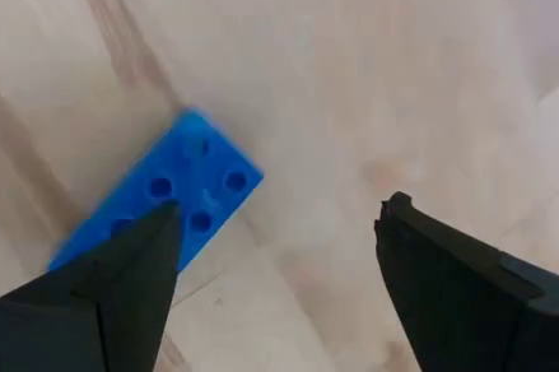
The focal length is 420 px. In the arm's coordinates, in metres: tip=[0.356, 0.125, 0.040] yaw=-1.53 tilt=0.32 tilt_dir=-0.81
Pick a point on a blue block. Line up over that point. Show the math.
Blue block: at (195, 170)
Going straight down, the gripper lands at: (239, 182)
Error right in the image: about -0.021 m
Error up in the image: about 0.012 m
Image right, in the arm's axes = (cos(yaw), sin(yaw)) = (cos(-1.53), sin(-1.53)) = (0.041, -0.999)
Image up, in the arm's axes = (-sin(yaw), cos(yaw)) = (0.999, 0.041)
Move = error right * image right + error up * image up = -0.021 * (0.041, -0.999) + 0.012 * (0.999, 0.041) = (0.011, 0.021) m
New position = tip + move = (0.356, 0.125) + (0.011, 0.021) = (0.367, 0.146) m
Length of the move = sqrt(0.011^2 + 0.021^2) = 0.024 m
Already lined up (within 0.02 m)? 0.024 >= 0.02, so no
